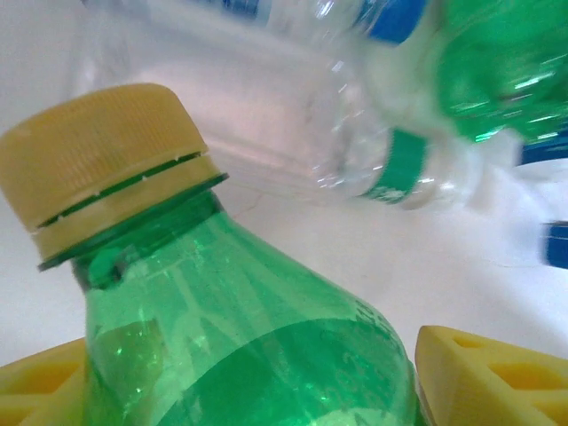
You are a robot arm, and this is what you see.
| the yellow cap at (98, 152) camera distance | 2.2 in |
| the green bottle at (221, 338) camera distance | 2.0 in |
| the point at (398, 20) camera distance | 5.9 in |
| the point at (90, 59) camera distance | 6.2 in |
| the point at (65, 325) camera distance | 6.2 in |
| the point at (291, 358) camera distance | 2.0 in |
